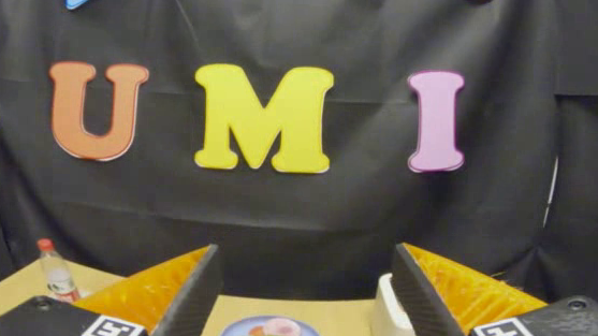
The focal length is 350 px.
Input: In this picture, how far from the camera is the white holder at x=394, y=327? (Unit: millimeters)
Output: I'd estimate 539 mm.
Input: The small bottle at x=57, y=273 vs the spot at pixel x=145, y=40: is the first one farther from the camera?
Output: no
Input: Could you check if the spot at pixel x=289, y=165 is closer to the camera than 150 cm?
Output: yes
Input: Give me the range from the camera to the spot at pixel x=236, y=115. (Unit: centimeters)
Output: The spot at pixel x=236, y=115 sits about 86.0 cm away.
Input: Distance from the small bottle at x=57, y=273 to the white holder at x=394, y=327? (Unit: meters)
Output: ~0.655 m
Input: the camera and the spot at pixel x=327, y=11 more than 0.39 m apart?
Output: yes
